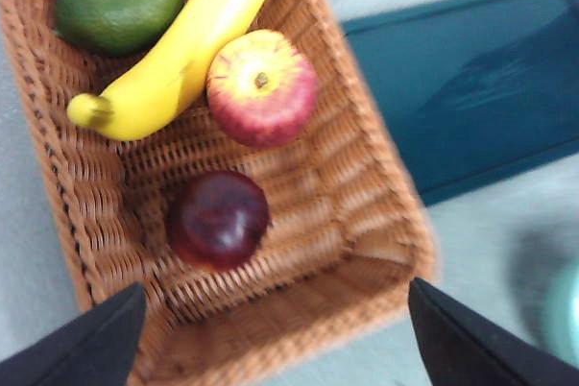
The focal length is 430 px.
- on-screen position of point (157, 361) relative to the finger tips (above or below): below
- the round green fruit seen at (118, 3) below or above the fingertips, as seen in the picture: above
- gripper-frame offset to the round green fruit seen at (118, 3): 3.9 inches to the left, 3.3 inches up and 7.3 inches forward
